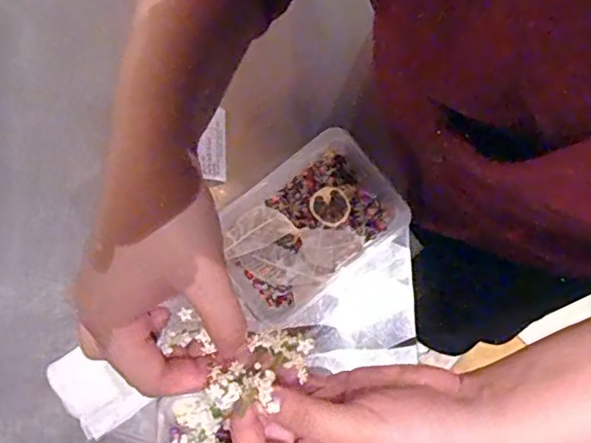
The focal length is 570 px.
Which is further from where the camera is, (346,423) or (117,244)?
(346,423)

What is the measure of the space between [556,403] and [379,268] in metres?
0.282

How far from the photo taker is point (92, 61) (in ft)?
2.145

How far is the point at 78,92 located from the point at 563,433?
1.888 ft

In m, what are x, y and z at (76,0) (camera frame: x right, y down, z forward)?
(-0.254, -0.257, 0.662)

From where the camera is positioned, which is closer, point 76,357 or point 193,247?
point 193,247

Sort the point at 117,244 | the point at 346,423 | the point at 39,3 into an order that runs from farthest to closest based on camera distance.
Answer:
the point at 39,3
the point at 346,423
the point at 117,244

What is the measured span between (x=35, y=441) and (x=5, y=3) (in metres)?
0.480

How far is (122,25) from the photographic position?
0.666 metres

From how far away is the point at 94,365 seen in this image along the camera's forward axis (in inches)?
22.04

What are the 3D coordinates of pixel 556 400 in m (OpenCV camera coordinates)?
(0.137, 0.094, 0.301)

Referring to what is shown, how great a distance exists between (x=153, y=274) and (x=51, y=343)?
397 millimetres

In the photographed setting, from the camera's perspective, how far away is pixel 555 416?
29.7 centimetres

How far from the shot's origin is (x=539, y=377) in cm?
30.9

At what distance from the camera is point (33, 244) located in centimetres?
59.8

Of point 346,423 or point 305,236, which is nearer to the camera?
point 346,423

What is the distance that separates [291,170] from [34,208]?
27.8cm

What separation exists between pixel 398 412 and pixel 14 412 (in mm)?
459

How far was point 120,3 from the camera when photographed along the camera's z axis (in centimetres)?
66.9

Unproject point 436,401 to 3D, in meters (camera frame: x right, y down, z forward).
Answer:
(0.073, 0.093, 0.295)

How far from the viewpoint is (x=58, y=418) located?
578 mm

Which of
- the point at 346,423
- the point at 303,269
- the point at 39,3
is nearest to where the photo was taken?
the point at 346,423

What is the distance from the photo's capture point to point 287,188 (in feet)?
1.877
